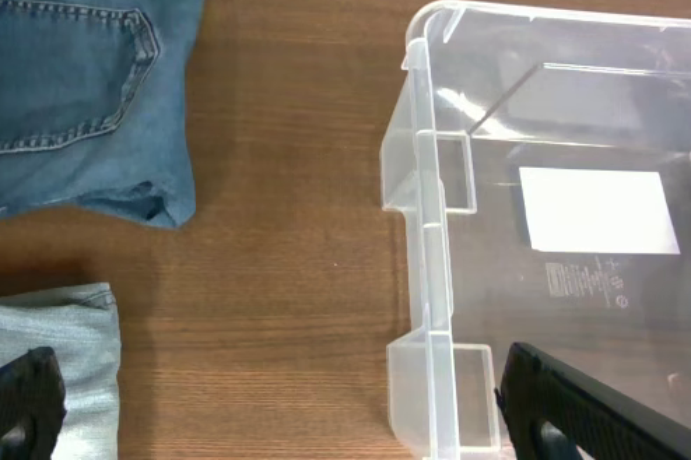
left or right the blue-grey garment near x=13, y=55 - Left.
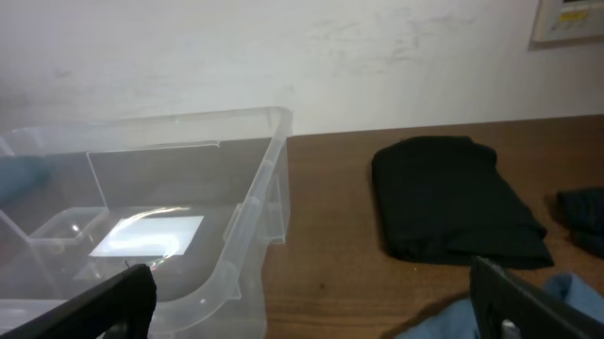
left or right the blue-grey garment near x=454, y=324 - Right.
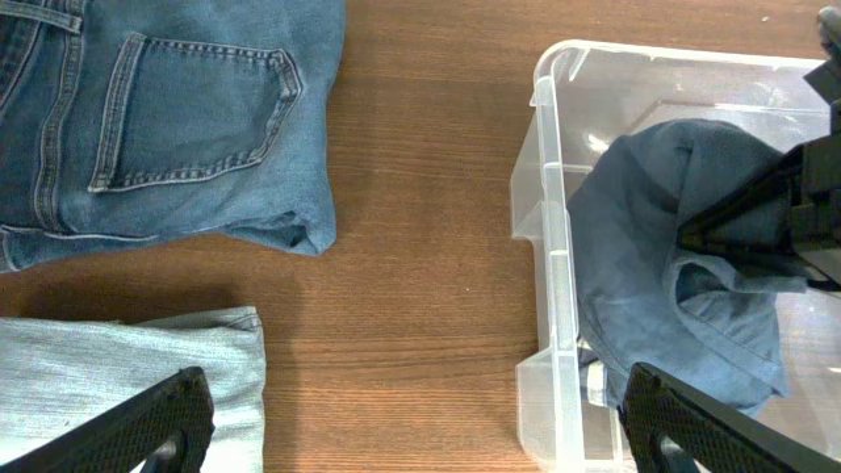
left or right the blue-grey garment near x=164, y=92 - Left.
